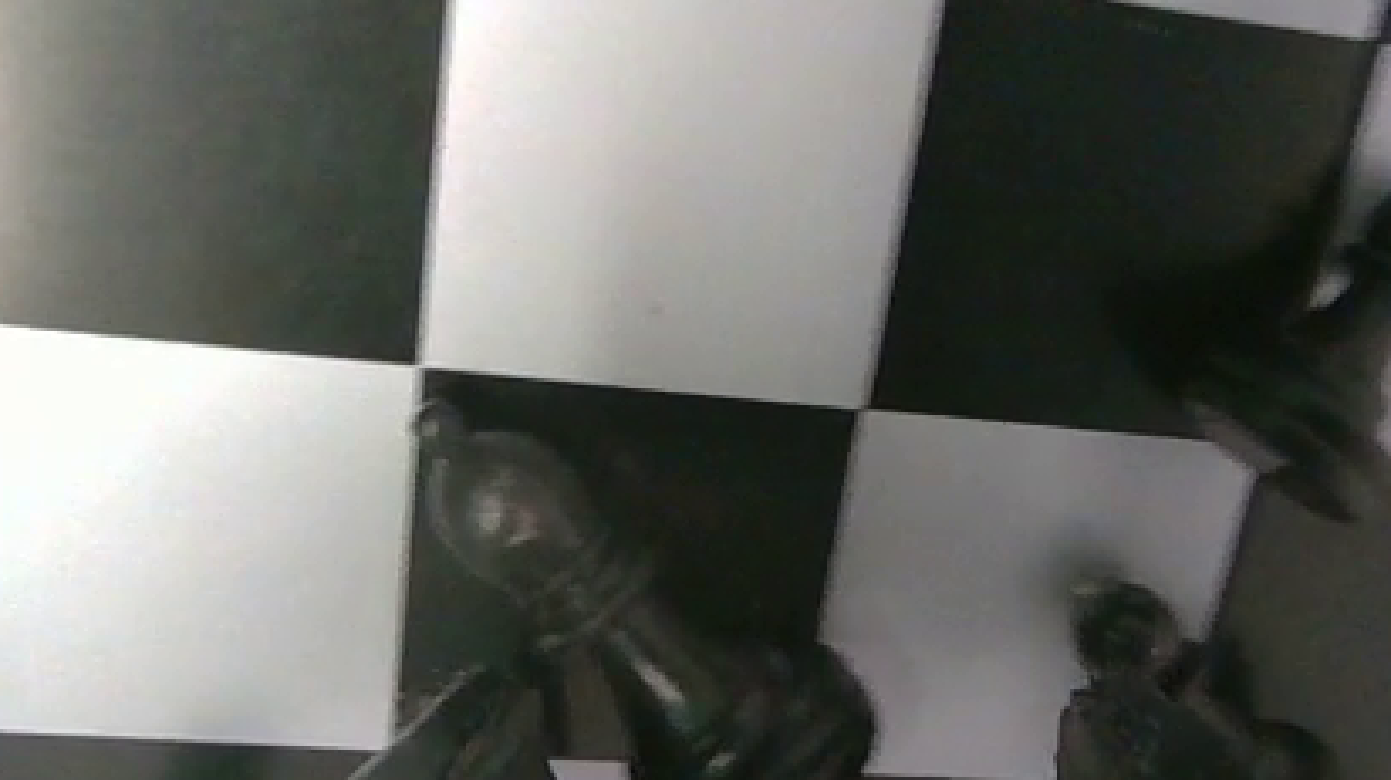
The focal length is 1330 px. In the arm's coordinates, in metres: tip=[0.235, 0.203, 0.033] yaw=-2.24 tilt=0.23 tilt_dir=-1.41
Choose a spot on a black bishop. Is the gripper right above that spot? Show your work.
Black bishop: pixel (656, 656)
Spot straight below the gripper: (802, 736)
Gap right in the image ≈ -0.010 m
Gap up in the image ≈ 0.010 m
Image right, in the arm's axes = (cos(yaw), sin(yaw)) = (cos(-2.24), sin(-2.24)) = (-0.620, -0.784)
Image up, in the arm's axes = (-sin(yaw), cos(yaw)) = (0.784, -0.620)
Move = gap right × image right + gap up × image up = -0.010 × (-0.620, -0.784) + 0.010 × (0.784, -0.620) = (0.014, 0.002) m
Goal = tip + move = (0.235, 0.203) + (0.014, 0.002) = (0.249, 0.205) m
Distance to move = √(0.014² + 0.002²) = 0.014 m
Lined up (within 0.02 m)? 0.014 < 0.02, so yes
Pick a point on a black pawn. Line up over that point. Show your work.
Black pawn: pixel (1311, 352)
Spot straight below the gripper: (802, 736)
Gap right in the image ≈ 0.035 m
Gap up in the image ≈ 0.029 m
Image right, in the arm's axes = (cos(yaw), sin(yaw)) = (cos(-2.24), sin(-2.24)) = (-0.620, -0.784)
Image up, in the arm's axes = (-sin(yaw), cos(yaw)) = (0.784, -0.620)
Move = gap right × image right + gap up × image up = 0.035 × (-0.620, -0.784) + 0.029 × (0.784, -0.620) = (0.001, -0.045) m
Goal = tip + move = (0.235, 0.203) + (0.001, -0.045) = (0.236, 0.158) m
Distance to move = √(0.001² + (-0.045)²) = 0.045 m
Lined up before the move (within 0.02 m)? 0.045 ≥ 0.02, so no
